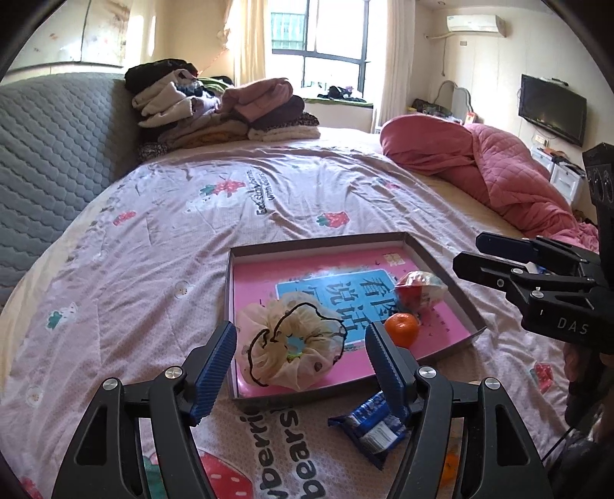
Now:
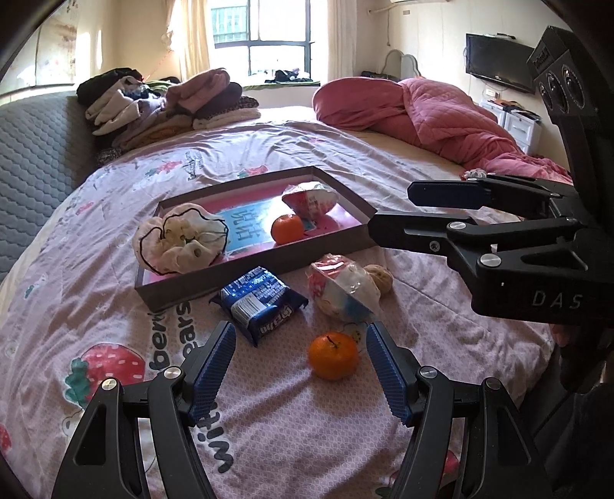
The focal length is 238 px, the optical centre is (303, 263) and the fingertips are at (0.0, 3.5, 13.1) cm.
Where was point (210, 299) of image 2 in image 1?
[330, 418]
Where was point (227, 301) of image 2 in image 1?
[359, 431]
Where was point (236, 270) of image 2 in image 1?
[357, 386]
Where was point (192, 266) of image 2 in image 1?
[309, 382]
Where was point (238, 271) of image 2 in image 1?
[361, 389]
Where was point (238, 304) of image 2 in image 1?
[371, 435]
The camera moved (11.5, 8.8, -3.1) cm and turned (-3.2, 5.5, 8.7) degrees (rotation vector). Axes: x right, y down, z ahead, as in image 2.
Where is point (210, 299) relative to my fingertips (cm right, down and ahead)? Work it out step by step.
Match in image 1: (330, 418)
Lens distortion: too large to triangulate
Depth by eye: about 21.4 cm
Right of the camera: about -8.9 cm
Down from the camera: about 3.5 cm
Offset = (right, down, depth) - fingertips = (-8.9, 3.5, 21.4) - (0.0, 3.5, 13.1) = (-8.9, 0.0, 8.3) cm
If I closed now, would that point be between the fingertips? no
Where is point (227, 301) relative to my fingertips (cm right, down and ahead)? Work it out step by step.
Match in image 1: (359, 431)
Lens distortion: too large to triangulate
Depth by eye: about 19.8 cm
Right of the camera: about -6.6 cm
Down from the camera: about 3.3 cm
Offset = (right, down, depth) - fingertips = (-6.6, 3.3, 19.8) - (0.0, 3.5, 13.1) = (-6.6, -0.2, 6.7) cm
If I closed now, would that point be between the fingertips? no
